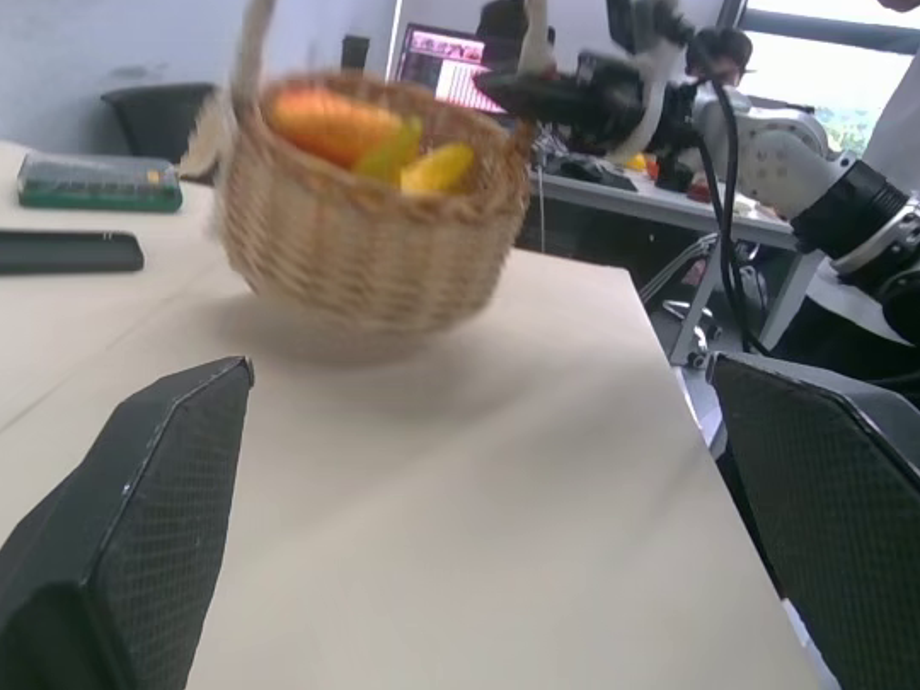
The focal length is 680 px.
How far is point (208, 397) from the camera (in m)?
0.082
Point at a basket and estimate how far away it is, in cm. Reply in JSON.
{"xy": [324, 239], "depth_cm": 37.0}
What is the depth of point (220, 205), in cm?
41.9
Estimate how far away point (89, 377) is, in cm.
38.0
